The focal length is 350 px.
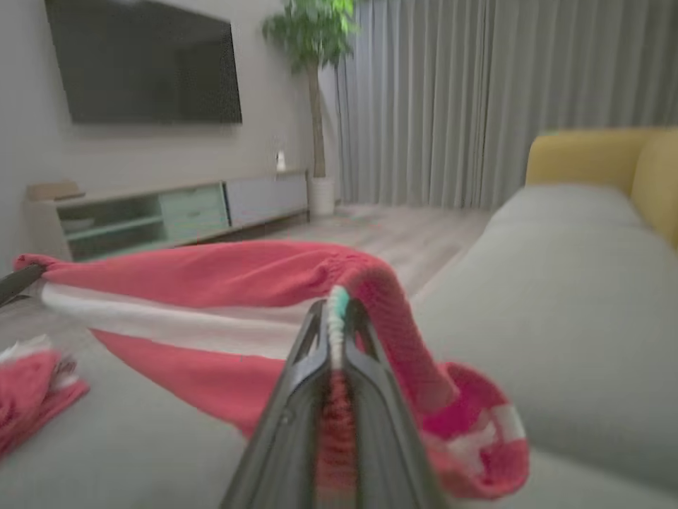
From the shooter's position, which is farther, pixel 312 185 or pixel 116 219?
pixel 312 185

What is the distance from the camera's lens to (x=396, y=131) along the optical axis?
3710 mm

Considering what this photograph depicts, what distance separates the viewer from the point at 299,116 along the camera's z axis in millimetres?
3390

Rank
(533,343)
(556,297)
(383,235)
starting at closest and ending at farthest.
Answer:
1. (533,343)
2. (556,297)
3. (383,235)

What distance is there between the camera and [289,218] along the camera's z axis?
11.012 feet

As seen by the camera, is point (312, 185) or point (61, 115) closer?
point (61, 115)

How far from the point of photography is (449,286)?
77.6cm

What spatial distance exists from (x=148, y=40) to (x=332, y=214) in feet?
6.473

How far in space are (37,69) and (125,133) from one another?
0.493 metres

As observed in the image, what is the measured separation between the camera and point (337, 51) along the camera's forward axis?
3129 mm

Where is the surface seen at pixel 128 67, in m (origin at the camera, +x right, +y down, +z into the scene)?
(-1.216, -1.081, 2.043)

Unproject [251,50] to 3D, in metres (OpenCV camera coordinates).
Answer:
(-0.694, -1.604, 2.839)

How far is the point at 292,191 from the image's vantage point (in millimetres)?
2971

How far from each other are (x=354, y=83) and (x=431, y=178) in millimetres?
1307

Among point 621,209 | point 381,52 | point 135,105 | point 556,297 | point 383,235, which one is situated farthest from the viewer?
point 381,52

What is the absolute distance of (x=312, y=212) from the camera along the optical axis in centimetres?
337.3

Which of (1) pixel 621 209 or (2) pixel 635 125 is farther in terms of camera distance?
(2) pixel 635 125

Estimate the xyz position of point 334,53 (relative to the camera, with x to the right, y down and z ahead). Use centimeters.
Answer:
(-4.1, -173.5, 313.3)

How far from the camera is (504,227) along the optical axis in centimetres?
124.1

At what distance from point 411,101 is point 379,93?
1.175 ft

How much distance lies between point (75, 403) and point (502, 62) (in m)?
3.684

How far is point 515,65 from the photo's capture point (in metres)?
3.055

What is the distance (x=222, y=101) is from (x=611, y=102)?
298.2 centimetres
